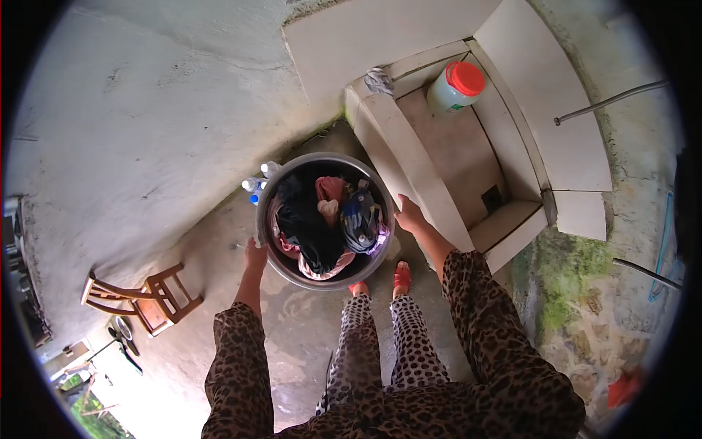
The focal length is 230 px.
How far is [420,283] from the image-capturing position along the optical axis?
1.166 m

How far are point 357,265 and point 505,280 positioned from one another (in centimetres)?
117.0

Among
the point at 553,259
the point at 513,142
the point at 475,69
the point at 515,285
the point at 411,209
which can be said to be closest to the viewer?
the point at 411,209

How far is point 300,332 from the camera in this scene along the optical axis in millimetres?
1116

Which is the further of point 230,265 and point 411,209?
point 230,265

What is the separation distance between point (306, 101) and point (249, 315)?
2.160 ft

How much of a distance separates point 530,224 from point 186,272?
183.4cm

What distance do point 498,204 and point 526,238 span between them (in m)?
0.300

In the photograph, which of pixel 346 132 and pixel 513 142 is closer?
pixel 513 142

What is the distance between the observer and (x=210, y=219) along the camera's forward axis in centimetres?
108.0

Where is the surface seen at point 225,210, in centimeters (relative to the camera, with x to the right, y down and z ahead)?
(-65.6, 2.0, 106.8)

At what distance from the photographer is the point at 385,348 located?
110.8cm

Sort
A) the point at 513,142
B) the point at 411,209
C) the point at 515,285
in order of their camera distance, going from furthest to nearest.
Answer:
the point at 515,285, the point at 513,142, the point at 411,209

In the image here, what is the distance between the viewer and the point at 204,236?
43.46 inches

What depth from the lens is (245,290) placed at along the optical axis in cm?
43.3

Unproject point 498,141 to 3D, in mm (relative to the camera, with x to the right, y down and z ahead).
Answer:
(690, -299, 842)

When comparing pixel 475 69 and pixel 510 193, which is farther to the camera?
pixel 510 193

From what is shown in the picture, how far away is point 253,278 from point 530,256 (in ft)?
5.327

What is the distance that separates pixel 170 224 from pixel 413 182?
3.555 feet

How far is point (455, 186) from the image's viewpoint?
98.1cm

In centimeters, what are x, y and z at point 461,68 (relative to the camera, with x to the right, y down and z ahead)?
(41.6, -51.0, 64.7)

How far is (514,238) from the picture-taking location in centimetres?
74.1

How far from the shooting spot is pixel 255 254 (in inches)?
20.50
